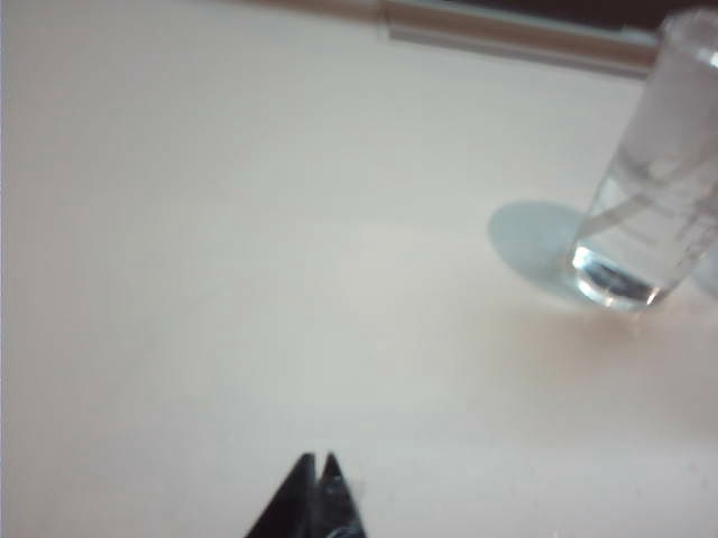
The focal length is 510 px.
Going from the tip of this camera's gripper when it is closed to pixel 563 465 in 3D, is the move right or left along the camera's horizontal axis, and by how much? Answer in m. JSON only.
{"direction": "right", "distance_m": 0.098}

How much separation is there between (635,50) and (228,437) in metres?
0.750

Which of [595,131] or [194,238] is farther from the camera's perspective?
[595,131]

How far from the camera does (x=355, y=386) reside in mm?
245

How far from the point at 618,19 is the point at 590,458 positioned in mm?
697

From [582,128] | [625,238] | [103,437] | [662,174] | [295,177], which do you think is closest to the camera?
[103,437]

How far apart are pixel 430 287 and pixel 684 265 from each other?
14.8 centimetres

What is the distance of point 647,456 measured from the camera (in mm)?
245

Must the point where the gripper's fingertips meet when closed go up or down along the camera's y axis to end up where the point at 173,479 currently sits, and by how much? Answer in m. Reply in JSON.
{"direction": "down", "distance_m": 0.044}

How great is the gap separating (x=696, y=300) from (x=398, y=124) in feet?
0.860

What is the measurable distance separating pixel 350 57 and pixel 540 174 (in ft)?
0.781

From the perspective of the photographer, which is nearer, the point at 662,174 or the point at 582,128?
the point at 662,174

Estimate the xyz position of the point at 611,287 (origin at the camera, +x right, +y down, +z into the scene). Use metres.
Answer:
(0.150, 0.011, 0.316)

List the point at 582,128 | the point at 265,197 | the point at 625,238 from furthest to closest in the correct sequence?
1. the point at 582,128
2. the point at 265,197
3. the point at 625,238

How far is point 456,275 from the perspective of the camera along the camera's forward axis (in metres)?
0.315

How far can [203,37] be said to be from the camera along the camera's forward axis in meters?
0.502

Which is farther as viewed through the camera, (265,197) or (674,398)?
(265,197)

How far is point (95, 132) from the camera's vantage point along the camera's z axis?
35.8 centimetres

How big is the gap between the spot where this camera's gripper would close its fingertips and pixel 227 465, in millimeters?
130

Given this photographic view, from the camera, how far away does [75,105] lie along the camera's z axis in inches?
14.89

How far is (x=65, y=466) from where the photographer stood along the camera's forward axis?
0.648ft

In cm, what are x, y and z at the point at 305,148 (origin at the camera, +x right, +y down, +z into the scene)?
(-4.8, -9.4, 39.1)

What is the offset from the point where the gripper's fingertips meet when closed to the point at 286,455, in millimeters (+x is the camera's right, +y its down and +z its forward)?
(-25, 40, 120)

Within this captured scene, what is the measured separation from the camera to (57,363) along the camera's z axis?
22.8 cm

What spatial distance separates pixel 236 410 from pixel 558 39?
0.669m

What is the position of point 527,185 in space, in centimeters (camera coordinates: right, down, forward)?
(12.7, -6.7, 40.6)

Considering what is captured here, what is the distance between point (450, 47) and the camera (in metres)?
0.599
